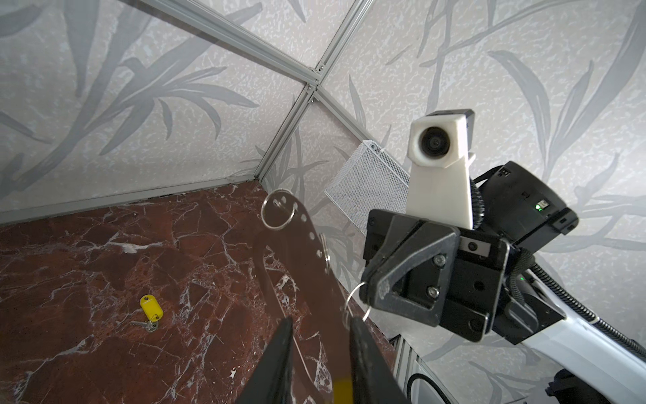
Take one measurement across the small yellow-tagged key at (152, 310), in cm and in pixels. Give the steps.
Actual size ≈ 4.9 cm
Edges: (144, 295), (158, 320)
Size in pixels = √((158 - 144)² + (320 - 295)²) = 29 px
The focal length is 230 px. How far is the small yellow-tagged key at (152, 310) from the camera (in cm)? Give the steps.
Distance = focal length · actual size / size in pixels = 230 · 4.9 / 29 = 38.9 cm
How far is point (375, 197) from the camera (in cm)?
65.8
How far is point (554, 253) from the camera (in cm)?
53.5
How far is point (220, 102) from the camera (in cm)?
54.1
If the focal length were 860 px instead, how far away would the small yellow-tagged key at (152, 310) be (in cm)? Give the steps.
Distance = focal length · actual size / size in pixels = 860 · 4.9 / 29 = 145.3 cm
